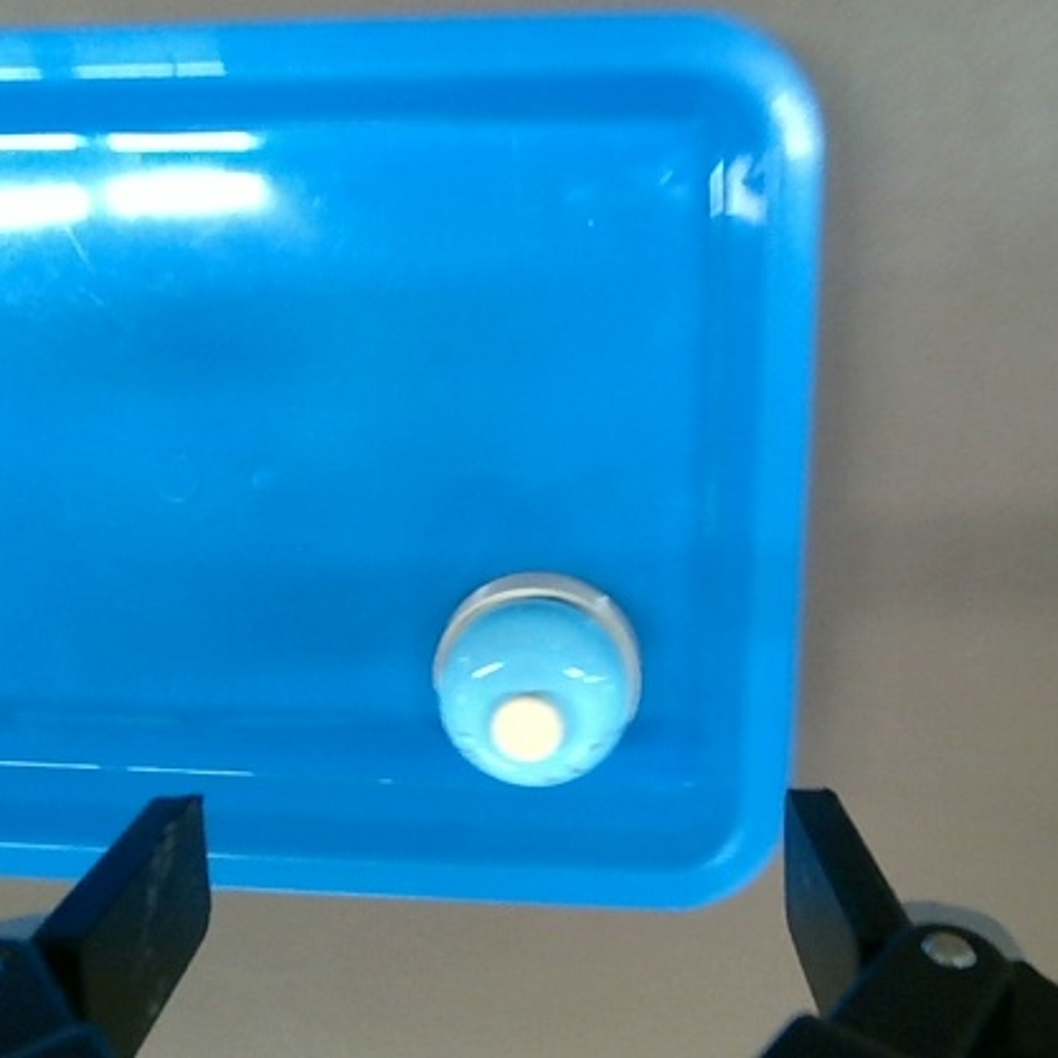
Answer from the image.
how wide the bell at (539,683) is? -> 2.5 in
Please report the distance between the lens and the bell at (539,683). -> 11.2 in
